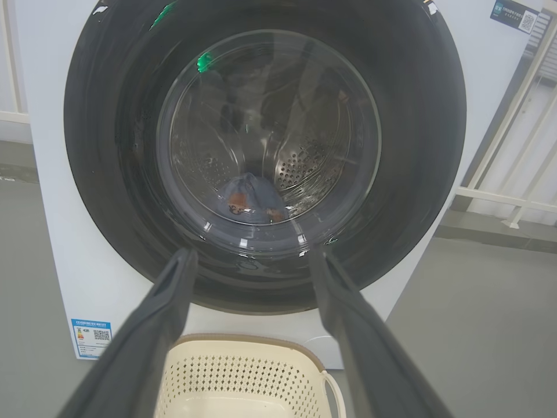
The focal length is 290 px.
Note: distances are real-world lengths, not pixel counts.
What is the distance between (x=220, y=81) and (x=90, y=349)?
1.660ft

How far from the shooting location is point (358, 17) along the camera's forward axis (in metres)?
0.270

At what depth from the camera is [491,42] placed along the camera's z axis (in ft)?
1.084

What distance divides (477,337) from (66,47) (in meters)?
1.058

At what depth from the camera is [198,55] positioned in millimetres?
297

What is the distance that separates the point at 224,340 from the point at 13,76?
3.458ft

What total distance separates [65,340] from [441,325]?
0.908 m

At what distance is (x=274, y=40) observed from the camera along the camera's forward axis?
11.74 inches

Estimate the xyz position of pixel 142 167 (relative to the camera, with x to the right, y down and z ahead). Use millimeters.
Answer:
(-173, -52, 347)

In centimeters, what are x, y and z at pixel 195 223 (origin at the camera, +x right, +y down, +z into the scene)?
(-11.9, 2.1, 40.3)

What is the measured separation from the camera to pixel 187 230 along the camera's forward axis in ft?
1.284

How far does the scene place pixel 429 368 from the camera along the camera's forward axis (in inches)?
25.70

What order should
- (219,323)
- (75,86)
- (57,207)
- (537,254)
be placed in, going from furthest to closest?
1. (537,254)
2. (219,323)
3. (57,207)
4. (75,86)

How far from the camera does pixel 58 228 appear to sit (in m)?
0.371

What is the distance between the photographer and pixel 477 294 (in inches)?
38.17

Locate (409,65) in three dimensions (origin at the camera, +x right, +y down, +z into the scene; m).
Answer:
(0.138, -0.151, 0.297)

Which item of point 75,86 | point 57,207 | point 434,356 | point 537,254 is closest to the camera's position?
point 75,86

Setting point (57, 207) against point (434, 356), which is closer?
point (57, 207)

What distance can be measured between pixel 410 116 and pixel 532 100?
109.6 cm

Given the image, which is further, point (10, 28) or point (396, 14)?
point (10, 28)

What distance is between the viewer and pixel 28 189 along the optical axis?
0.946 m

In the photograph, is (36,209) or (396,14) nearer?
(396,14)

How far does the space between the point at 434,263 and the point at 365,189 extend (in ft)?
2.875
